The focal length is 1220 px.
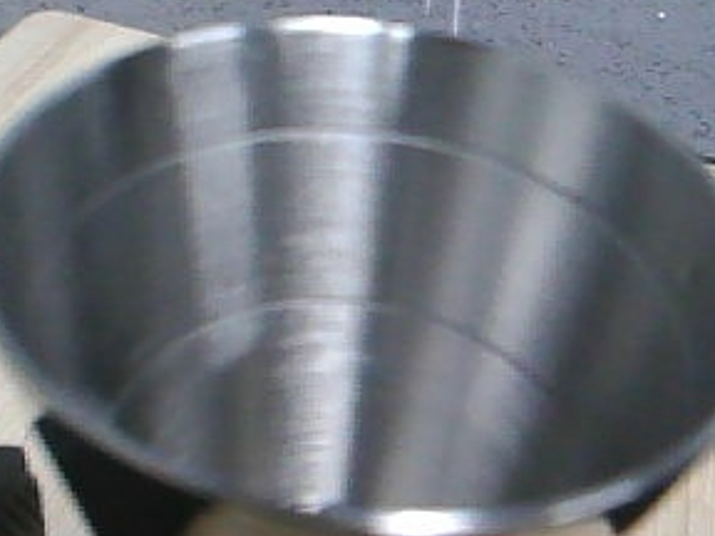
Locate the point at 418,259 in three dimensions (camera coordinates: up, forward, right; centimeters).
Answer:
(0.1, 10.3, 0.5)

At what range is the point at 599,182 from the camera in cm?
9.1

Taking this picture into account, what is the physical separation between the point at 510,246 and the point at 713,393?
29mm

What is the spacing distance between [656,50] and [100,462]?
1.119ft

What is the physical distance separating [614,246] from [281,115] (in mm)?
28

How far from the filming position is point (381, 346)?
0.108m

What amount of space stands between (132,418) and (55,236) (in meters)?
0.020

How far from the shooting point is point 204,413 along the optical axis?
10.6 cm

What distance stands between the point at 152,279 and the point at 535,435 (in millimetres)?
34

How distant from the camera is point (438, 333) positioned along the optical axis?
0.347ft

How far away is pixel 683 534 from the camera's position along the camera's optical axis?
21.0cm

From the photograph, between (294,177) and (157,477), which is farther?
(294,177)

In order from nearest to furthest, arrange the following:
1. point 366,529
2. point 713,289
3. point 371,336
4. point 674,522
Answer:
point 366,529, point 713,289, point 371,336, point 674,522

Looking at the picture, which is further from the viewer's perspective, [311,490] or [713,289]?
[311,490]

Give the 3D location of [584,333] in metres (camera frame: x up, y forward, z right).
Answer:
(-0.005, 0.095, 0.018)

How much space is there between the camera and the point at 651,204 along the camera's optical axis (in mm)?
88

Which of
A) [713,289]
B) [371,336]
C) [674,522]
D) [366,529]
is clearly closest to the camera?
[366,529]

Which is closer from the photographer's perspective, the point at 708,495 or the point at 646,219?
the point at 646,219

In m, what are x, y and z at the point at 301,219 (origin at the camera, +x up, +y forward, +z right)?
(0.004, 0.102, -0.005)

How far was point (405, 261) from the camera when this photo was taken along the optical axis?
0.340ft

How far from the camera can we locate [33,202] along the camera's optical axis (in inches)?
3.19

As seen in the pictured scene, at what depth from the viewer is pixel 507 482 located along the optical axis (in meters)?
0.105
